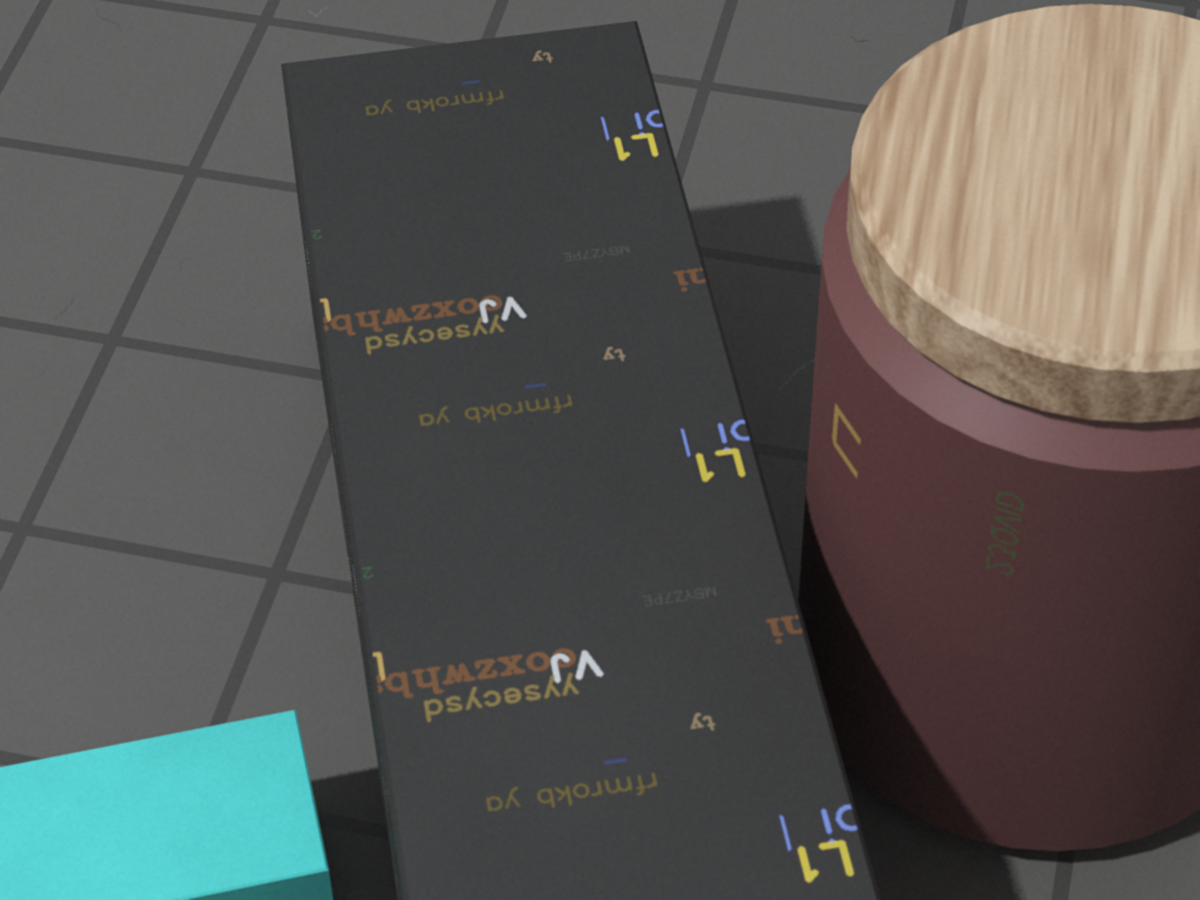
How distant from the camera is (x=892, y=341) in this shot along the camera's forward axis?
1.414ft

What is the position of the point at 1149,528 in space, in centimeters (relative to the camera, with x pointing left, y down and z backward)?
(-8.4, 1.2, -42.9)

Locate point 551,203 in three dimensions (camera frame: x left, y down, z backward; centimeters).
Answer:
(0.9, -4.5, -51.2)

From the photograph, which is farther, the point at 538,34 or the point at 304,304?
the point at 304,304

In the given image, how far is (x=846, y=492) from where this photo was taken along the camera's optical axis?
0.460 meters

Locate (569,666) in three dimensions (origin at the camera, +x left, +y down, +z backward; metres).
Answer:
(0.005, 0.034, -0.443)

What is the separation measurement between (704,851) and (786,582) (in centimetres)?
5.3

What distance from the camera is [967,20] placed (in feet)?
2.139

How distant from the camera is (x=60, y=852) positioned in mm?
472

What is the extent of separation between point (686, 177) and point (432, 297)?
0.135 metres

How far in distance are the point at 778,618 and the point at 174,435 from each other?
0.557ft

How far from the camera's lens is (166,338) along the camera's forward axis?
588mm

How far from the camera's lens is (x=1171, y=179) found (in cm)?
43.0

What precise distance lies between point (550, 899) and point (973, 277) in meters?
0.111

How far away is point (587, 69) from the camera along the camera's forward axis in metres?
0.536

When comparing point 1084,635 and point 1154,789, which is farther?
point 1154,789

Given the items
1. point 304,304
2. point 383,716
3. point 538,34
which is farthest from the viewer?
point 304,304

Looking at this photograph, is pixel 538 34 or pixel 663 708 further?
pixel 538 34

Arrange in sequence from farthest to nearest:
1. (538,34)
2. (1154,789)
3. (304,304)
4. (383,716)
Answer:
(304,304), (538,34), (1154,789), (383,716)

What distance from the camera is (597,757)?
43.1 centimetres

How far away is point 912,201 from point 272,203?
0.222 metres

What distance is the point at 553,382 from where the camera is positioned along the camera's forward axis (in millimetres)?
483

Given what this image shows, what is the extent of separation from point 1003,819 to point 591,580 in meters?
0.091
